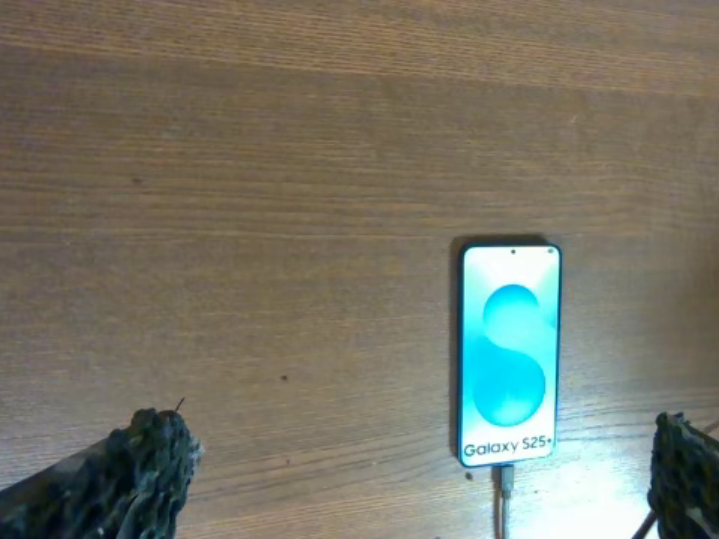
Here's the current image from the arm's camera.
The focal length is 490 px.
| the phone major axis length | 6.1 inches. |
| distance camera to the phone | 13.3 inches. |
